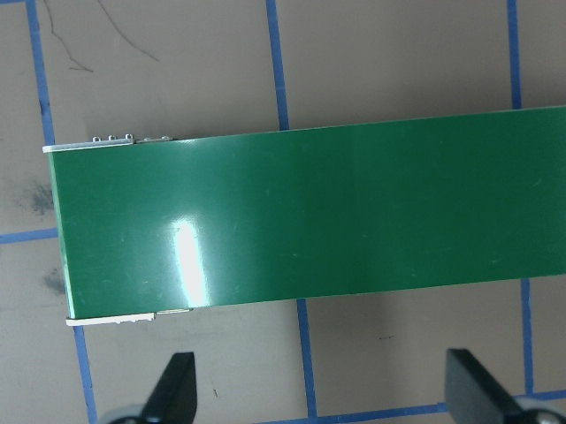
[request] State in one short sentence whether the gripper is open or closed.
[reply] The gripper is open.
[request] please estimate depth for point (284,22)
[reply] The camera is 0.417m from point (284,22).
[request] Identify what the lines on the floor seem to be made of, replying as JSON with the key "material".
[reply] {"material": "blue tape"}
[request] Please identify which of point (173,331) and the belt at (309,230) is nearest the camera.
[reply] The nearer one is the belt at (309,230).
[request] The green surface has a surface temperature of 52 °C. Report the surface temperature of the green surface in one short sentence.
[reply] The green surface is at 52 °C.
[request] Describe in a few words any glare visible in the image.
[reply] Bright white streak on the green surface
